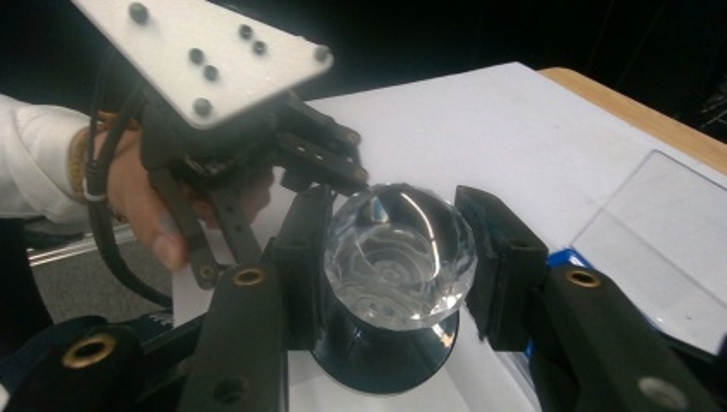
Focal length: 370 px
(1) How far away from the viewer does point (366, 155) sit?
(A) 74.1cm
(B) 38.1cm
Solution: (B) 38.1cm
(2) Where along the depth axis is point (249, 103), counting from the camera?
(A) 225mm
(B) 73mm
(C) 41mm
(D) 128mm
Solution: (D) 128mm
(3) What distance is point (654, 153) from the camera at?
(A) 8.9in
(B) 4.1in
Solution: (A) 8.9in
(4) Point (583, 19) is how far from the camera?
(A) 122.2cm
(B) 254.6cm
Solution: (A) 122.2cm
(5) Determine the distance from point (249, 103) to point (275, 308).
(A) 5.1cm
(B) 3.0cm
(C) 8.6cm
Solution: (C) 8.6cm
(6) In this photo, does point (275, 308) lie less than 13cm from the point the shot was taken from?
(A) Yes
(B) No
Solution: (A) Yes
